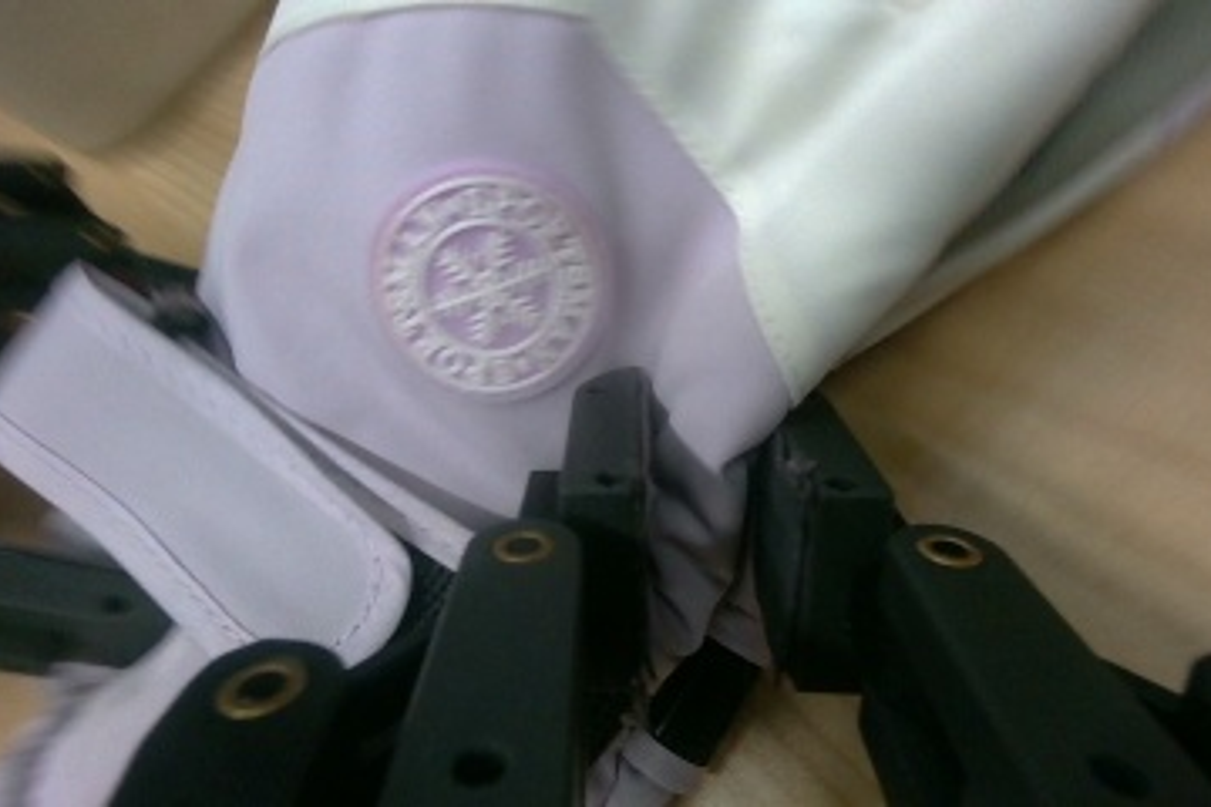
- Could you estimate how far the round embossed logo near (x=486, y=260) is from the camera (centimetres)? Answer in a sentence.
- In camera coordinates, the round embossed logo near (x=486, y=260) has a depth of 9.0 centimetres.
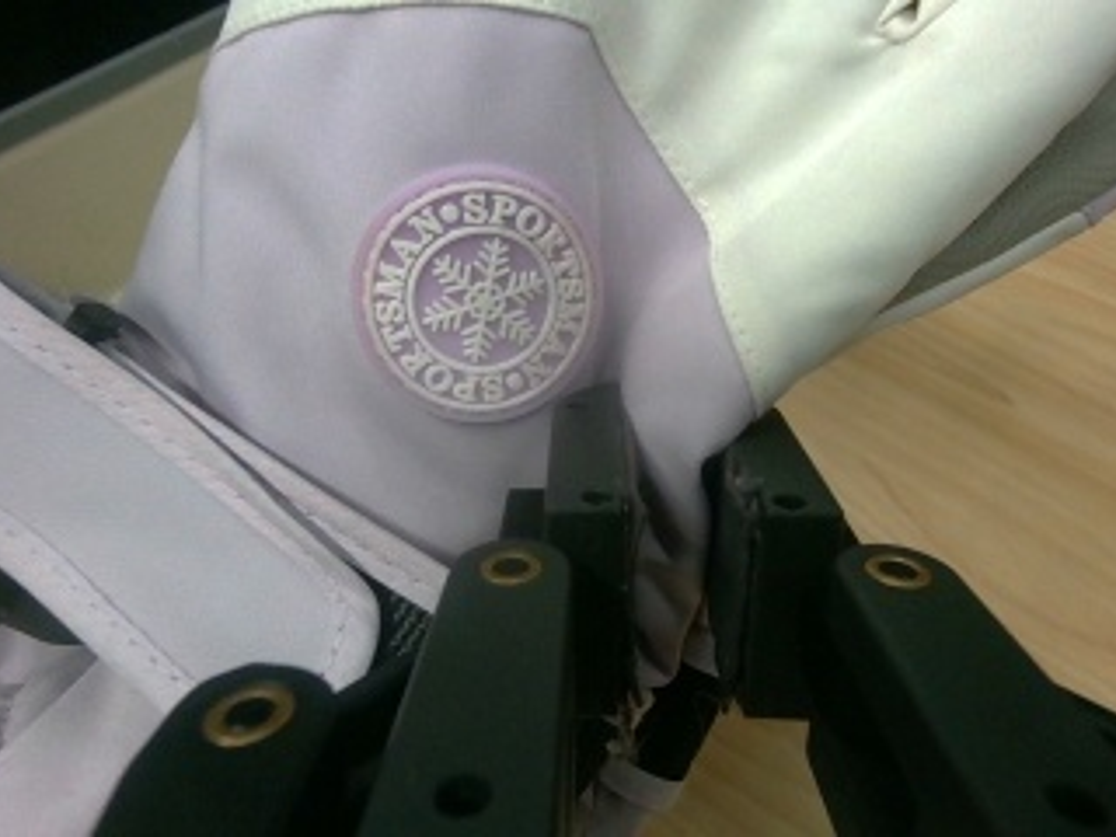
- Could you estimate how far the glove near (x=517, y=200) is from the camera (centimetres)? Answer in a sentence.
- In camera coordinates, the glove near (x=517, y=200) has a depth of 8.6 centimetres.
